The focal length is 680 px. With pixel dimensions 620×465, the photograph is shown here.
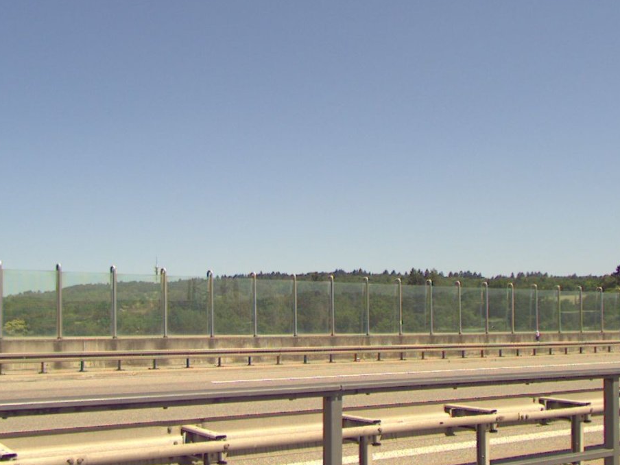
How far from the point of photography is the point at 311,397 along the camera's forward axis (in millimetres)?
13282

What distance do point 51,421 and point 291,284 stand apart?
61.9 feet

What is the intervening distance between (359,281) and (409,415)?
85.0 feet

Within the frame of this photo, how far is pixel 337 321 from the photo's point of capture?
1180 inches

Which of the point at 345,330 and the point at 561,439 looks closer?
the point at 561,439

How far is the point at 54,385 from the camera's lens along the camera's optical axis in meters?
16.0

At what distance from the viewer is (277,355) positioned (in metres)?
27.6

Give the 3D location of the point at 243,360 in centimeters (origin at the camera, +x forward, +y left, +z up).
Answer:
(2550, 254, -470)

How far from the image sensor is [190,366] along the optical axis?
2324 cm

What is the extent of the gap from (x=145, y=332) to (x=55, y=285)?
12.0ft

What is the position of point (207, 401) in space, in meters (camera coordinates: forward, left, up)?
(12.55, 1.96, -3.09)

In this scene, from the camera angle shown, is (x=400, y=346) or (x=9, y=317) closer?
(x=9, y=317)

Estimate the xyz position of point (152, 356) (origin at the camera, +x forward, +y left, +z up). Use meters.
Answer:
(23.38, 5.62, -4.24)

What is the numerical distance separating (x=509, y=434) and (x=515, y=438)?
0.35 meters

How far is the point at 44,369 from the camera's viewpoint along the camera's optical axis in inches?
803

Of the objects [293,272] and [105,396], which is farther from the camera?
[293,272]

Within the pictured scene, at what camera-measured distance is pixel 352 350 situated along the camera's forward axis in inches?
1146

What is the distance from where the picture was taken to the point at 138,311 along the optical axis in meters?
57.3

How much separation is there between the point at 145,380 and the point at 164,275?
25.2 ft

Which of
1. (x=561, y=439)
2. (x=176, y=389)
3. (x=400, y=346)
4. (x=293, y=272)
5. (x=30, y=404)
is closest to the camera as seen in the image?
(x=561, y=439)

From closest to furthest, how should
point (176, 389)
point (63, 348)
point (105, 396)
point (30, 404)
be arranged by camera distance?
1. point (30, 404)
2. point (105, 396)
3. point (176, 389)
4. point (63, 348)

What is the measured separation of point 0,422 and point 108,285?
1433cm

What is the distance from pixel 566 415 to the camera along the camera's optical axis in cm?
681
